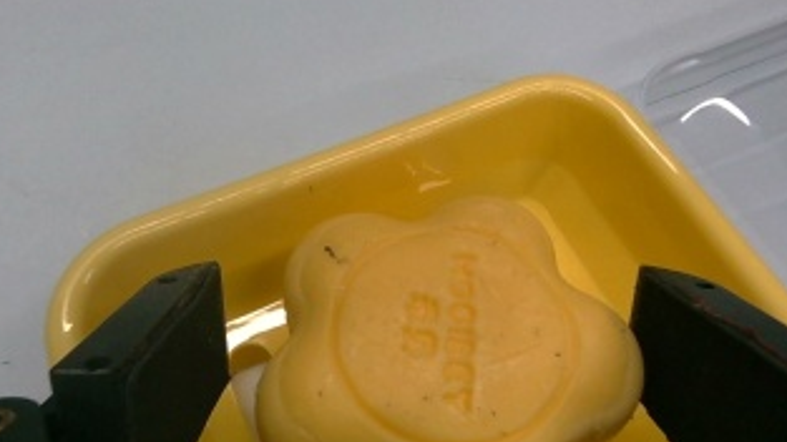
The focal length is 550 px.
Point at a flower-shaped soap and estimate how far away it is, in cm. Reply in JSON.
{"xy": [456, 370], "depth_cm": 8.4}
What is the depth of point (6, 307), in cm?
13.5
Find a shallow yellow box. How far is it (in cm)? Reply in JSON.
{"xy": [544, 144], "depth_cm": 13.0}
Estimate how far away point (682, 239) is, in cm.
11.3
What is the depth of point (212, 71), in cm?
17.0
